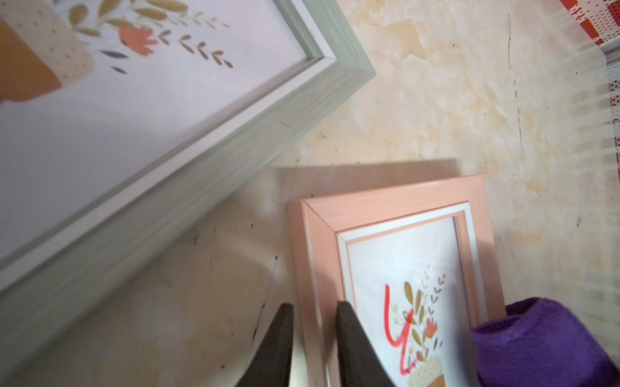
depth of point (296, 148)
Depth: 11.5 cm.

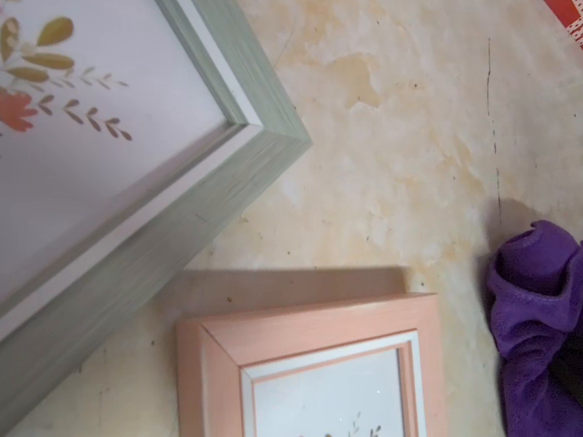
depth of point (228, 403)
Depth: 13.0 cm.

